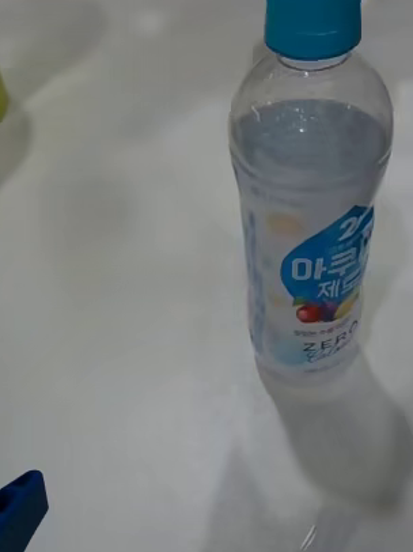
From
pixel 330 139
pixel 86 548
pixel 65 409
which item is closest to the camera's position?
pixel 330 139

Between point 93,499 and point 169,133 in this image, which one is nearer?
point 93,499

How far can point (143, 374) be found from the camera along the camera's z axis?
1.081 feet

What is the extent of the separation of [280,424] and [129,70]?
1.404 ft

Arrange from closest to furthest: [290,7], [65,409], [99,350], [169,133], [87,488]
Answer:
[290,7], [87,488], [65,409], [99,350], [169,133]

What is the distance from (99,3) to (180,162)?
0.343m

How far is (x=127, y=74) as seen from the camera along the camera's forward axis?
575mm

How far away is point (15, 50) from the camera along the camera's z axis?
2.071 ft

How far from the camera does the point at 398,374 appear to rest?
30.8 centimetres

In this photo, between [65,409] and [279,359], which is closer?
[279,359]

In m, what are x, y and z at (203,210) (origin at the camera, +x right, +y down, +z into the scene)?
(-0.002, -0.050, 0.425)

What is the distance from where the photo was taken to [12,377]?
340 mm

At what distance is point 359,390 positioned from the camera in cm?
30.3

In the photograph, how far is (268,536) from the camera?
0.255 m

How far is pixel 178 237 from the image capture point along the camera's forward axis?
40.7cm

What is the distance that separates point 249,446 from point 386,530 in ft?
0.275

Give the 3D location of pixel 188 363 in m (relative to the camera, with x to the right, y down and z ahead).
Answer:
(-0.011, 0.055, 0.330)

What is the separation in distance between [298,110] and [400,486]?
0.195 m

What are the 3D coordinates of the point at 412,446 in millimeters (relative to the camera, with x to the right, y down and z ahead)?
(113, 93, 277)

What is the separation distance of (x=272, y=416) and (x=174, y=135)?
0.291m

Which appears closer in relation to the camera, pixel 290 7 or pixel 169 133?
pixel 290 7

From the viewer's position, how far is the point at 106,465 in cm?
29.2

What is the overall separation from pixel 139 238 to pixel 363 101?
0.248 meters
